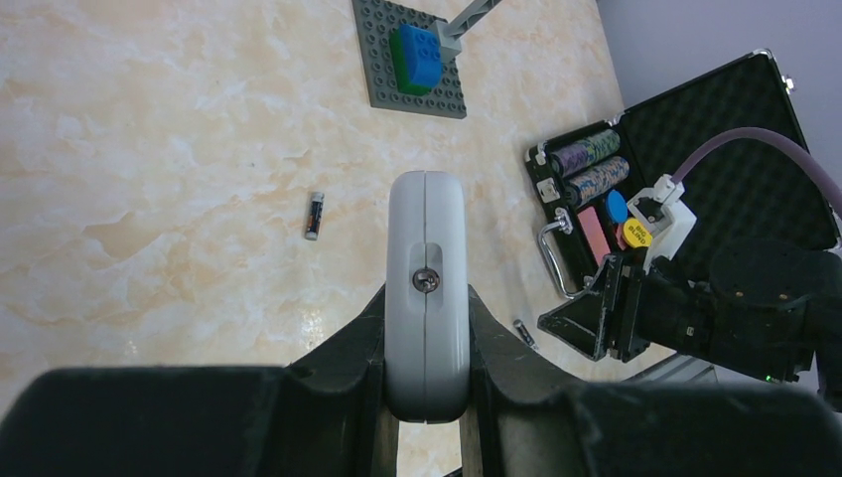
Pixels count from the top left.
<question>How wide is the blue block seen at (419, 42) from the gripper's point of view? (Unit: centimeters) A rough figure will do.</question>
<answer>It measures about 4cm.</answer>
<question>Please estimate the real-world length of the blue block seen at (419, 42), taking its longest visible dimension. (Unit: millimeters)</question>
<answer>Roughly 60mm.</answer>
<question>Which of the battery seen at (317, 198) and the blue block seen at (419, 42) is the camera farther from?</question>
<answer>The blue block is the more distant one.</answer>
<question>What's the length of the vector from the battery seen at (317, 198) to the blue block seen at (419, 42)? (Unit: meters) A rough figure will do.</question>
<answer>Roughly 0.19m.</answer>
